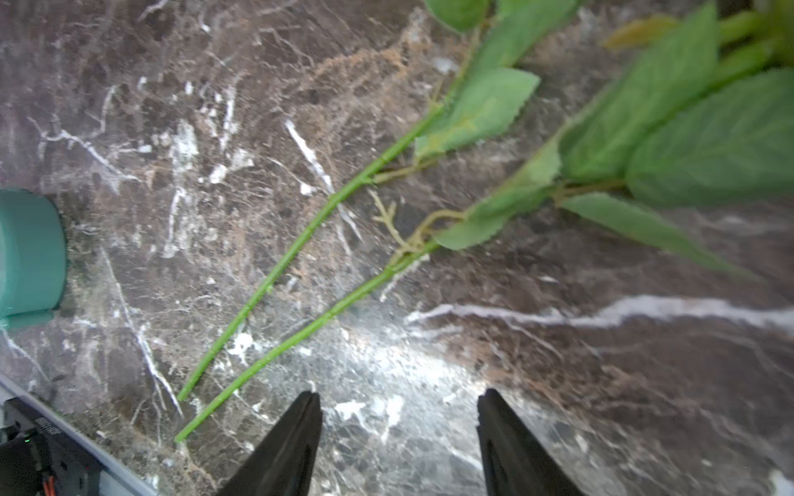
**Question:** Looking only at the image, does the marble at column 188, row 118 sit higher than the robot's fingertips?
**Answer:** yes

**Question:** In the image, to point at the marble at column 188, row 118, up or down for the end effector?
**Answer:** up

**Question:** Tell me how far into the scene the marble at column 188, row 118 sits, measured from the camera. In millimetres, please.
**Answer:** about 210 mm

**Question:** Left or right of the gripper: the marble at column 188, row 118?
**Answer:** left

